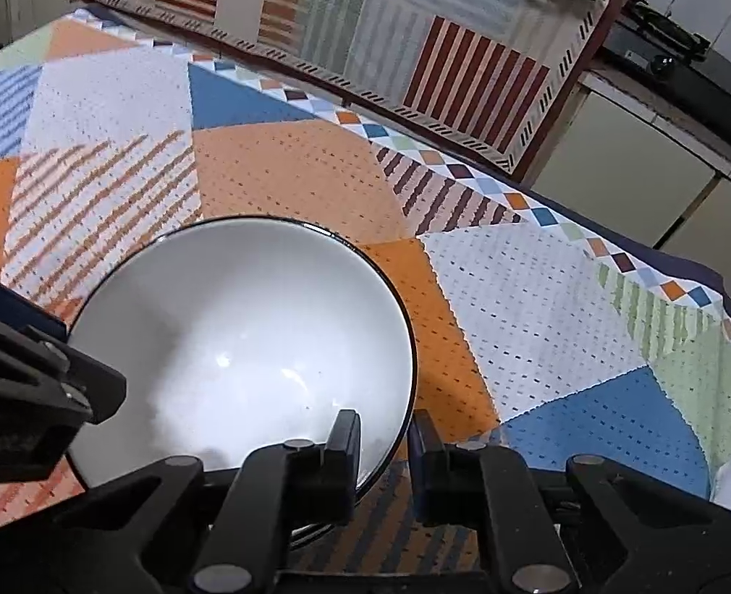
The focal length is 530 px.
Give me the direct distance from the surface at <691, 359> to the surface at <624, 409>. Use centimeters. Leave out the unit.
7.4
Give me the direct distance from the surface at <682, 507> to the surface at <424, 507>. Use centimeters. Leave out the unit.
4.8
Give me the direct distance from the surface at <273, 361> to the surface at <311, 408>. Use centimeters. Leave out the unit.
2.2
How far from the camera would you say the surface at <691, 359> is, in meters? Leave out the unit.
0.306
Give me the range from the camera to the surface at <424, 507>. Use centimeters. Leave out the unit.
9.7
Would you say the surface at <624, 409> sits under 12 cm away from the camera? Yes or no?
no
